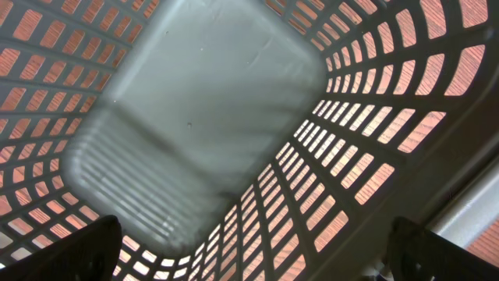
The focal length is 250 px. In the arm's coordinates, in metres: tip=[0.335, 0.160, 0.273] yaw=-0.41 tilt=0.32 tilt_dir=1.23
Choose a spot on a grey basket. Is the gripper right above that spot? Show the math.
Grey basket: pixel (392, 140)
Where the gripper would land: (253, 139)
Gap right in the picture ≈ 0.085 m
Gap up in the picture ≈ 0.028 m
Picture right, in the arm's axes = (cos(yaw), sin(yaw)) = (cos(-0.41), sin(-0.41)) = (0.917, -0.399)
Picture up, in the arm's axes = (-sin(yaw), cos(yaw)) = (0.399, 0.917)
Move = gap right · picture right + gap up · picture up = 0.085 · (0.917, -0.399) + 0.028 · (0.399, 0.917) = (0.089, -0.008) m
Goal = tip + move = (0.335, 0.160) + (0.089, -0.008) = (0.424, 0.152) m
Length of the move = √(0.089² + (-0.008)²) = 0.089 m
Lined up (within 0.02 m)? 0.089 ≥ 0.02, so no
